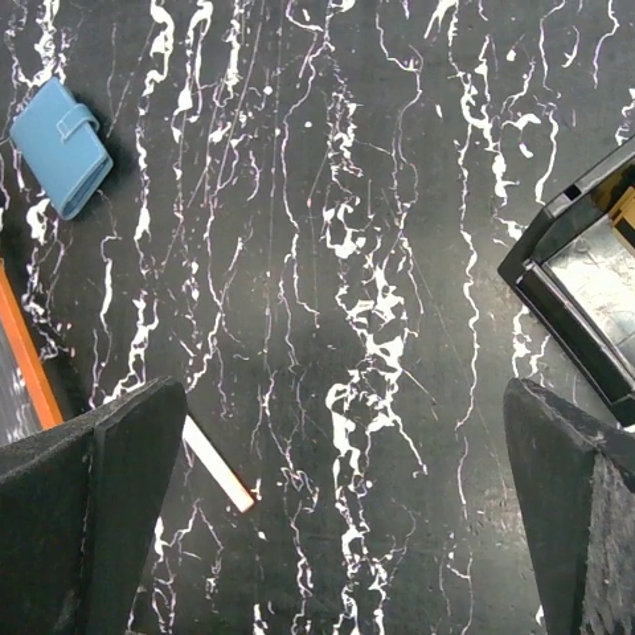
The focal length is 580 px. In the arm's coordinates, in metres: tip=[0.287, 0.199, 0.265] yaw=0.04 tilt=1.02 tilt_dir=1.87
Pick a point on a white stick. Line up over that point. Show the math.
White stick: at (207, 450)
Spot straight below the gripper: (497, 380)
Error right in the picture: about -0.225 m
Error up in the picture: about -0.054 m
Picture right, in the arm's axes = (cos(yaw), sin(yaw)) = (cos(0.04), sin(0.04)) = (0.999, 0.040)
Picture up, in the arm's axes = (-sin(yaw), cos(yaw)) = (-0.040, 0.999)
Move = error right * picture right + error up * picture up = -0.225 * (0.999, 0.040) + (-0.054) * (-0.040, 0.999) = (-0.223, -0.063) m
Goal = tip + move = (0.287, 0.199) + (-0.223, -0.063) = (0.064, 0.136) m
Length of the move = sqrt((-0.223)^2 + (-0.063)^2) = 0.232 m
Lined up to begin with (within 0.02 m)? 0.232 >= 0.02, so no
